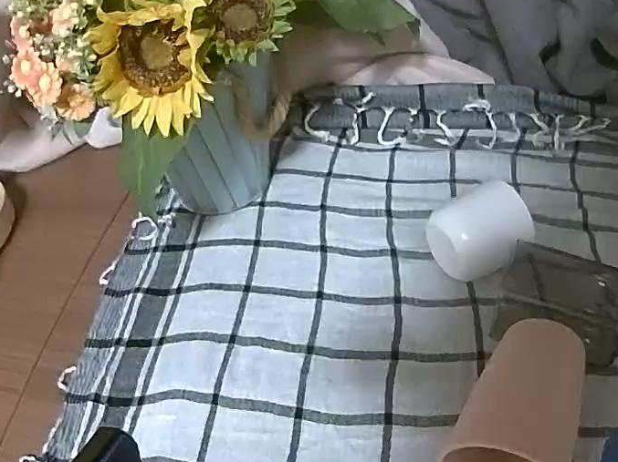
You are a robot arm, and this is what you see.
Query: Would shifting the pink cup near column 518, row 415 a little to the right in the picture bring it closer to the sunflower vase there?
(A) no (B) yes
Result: A
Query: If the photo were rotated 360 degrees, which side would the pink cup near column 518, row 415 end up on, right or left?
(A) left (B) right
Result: B
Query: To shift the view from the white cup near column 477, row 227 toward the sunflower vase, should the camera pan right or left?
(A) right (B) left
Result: B
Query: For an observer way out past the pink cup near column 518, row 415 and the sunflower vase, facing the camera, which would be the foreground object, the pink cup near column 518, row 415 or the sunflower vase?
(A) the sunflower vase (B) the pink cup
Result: A
